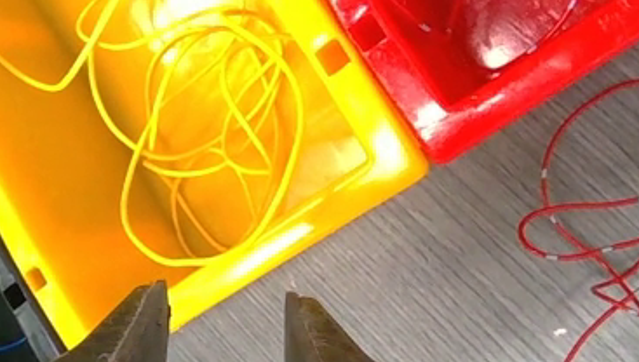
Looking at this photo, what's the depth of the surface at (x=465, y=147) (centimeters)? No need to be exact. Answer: About 17 cm from the camera.
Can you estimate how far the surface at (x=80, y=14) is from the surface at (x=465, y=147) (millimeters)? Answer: About 179 mm, straight-line.
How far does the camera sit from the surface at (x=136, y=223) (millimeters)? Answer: It's about 265 mm away.
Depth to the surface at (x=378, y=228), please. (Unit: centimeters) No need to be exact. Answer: Depth: 26 cm.
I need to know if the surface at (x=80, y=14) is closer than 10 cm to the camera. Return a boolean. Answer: false
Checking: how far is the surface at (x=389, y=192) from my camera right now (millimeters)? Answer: 179 mm or so.
